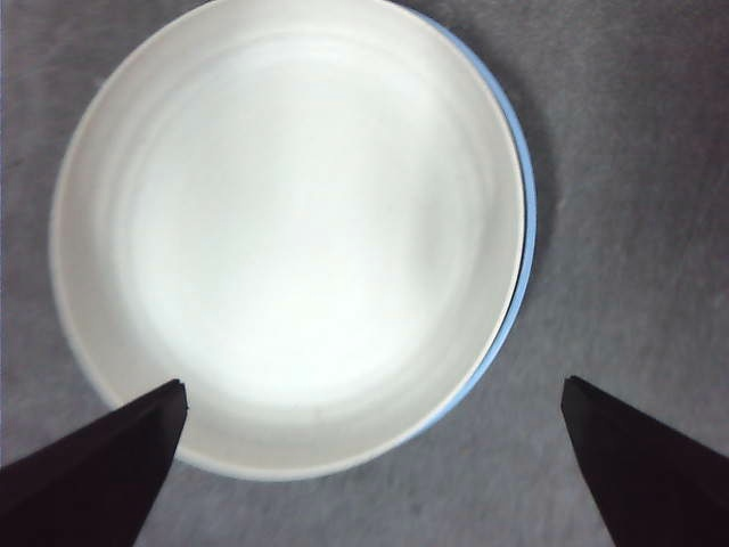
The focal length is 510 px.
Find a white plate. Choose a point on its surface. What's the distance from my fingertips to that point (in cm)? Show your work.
Where the fingertips would meet: pixel (377, 395), depth ≈ 12.3 cm
White plate: pixel (292, 234), depth ≈ 24.8 cm
Ahead = object depth - fingertip depth = 24.8 - 12.3 = 12.5 cm
Right of the fingertips ≈ -4.0 cm
Down from the fingertips ≈ -4.8 cm
Distance = √(ahead² + right² + down²) = √(12.5² + (-4.0)² + (-4.8)²) = 14.0 cm
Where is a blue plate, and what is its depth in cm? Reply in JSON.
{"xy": [531, 229], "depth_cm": 20.1}
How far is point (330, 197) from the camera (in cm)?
24.4
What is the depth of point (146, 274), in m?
0.255
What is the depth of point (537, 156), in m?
0.224
